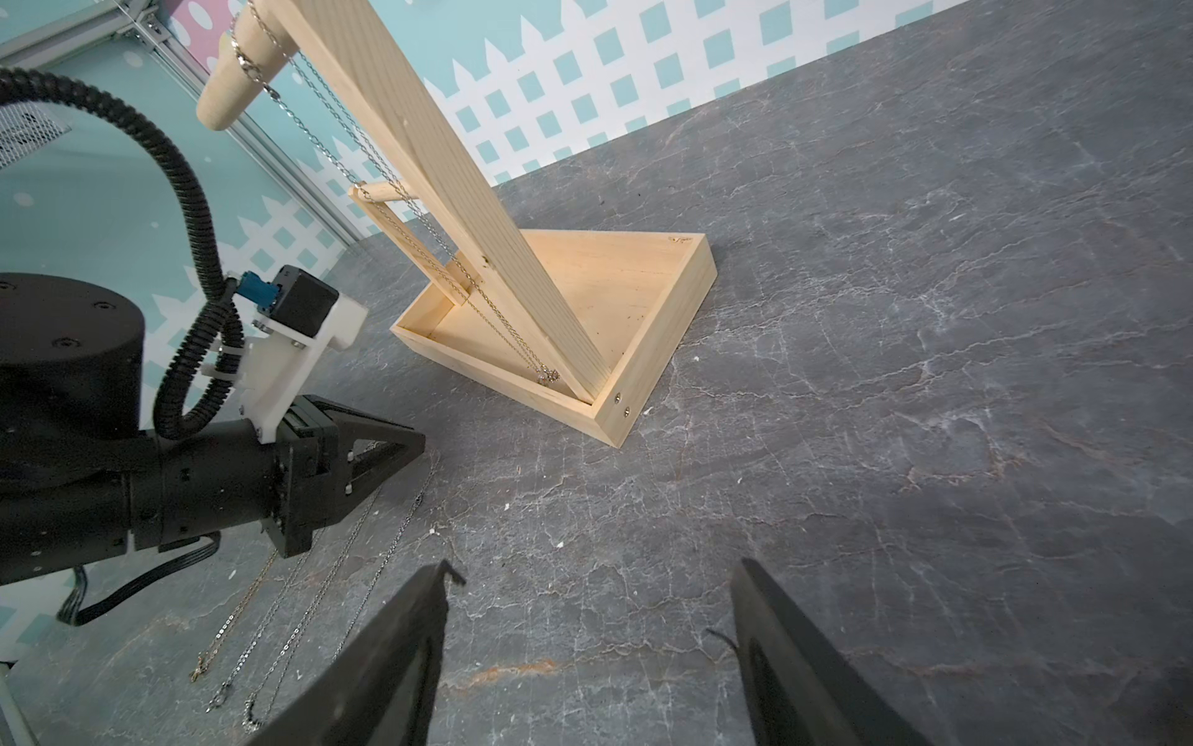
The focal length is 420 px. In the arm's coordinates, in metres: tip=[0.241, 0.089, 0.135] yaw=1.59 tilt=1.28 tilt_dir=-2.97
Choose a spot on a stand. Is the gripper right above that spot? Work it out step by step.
Stand: pixel (651, 336)
Going straight down, the gripper lands at: (723, 695)
Offset right in the image ~ 0.000 m
Offset up in the image ~ 0.171 m
Image right, in the arm's axes = (cos(yaw), sin(yaw)) = (cos(1.59), sin(1.59)) = (-0.019, 1.000)
Image up, in the arm's axes = (-sin(yaw), cos(yaw)) = (-1.000, -0.019)
Move = offset right * image right + offset up * image up = 0.000 * (-0.019, 1.000) + 0.171 * (-1.000, -0.019) = (-0.171, -0.003) m
Goal = tip + move = (0.241, 0.089) + (-0.171, -0.003) = (0.070, 0.086) m
Distance to move = sqrt((-0.171)**2 + (-0.003)**2) = 0.171 m
Lined up (within 0.02 m)? 0.171 >= 0.02, so no
